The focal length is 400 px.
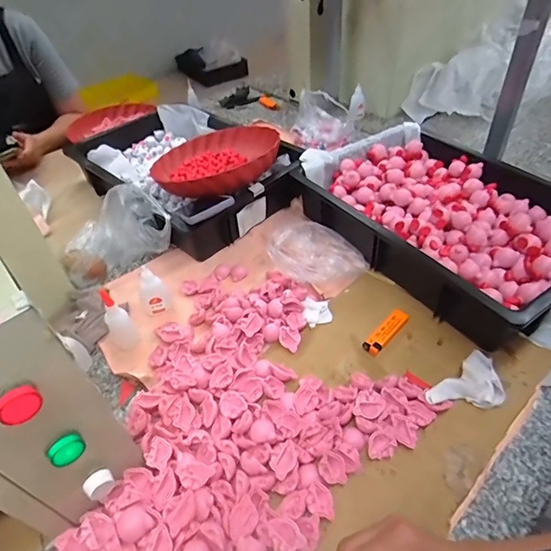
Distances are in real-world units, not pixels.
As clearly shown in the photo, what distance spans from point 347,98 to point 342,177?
0.530 meters

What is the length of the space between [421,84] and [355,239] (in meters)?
0.662

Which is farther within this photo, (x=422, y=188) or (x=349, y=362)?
(x=422, y=188)

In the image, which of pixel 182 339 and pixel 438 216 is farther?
pixel 438 216

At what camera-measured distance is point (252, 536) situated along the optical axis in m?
0.389

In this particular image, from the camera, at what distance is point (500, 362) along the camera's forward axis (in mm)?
534

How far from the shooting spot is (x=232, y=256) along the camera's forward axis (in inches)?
28.60

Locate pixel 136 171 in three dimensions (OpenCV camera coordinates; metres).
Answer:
(-0.301, -0.225, 0.869)

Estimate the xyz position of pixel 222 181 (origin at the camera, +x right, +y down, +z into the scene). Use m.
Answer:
(-0.089, -0.159, 0.680)

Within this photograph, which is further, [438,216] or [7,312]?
[438,216]

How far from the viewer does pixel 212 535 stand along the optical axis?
1.227 feet

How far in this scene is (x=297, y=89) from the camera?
122.4cm

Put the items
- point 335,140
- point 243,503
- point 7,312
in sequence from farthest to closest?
point 335,140, point 243,503, point 7,312

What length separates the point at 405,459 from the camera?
1.469ft

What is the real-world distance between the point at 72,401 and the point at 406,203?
581 millimetres

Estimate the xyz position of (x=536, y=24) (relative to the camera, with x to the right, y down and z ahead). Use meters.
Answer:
(0.437, -0.421, 0.675)

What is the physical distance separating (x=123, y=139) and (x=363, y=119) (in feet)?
2.027

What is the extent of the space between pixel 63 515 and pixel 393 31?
1169 mm

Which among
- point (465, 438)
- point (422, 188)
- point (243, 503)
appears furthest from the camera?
point (422, 188)

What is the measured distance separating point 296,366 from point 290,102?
956mm

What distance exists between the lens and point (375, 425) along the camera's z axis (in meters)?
0.460

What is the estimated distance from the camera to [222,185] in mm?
684

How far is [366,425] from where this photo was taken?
1.516ft
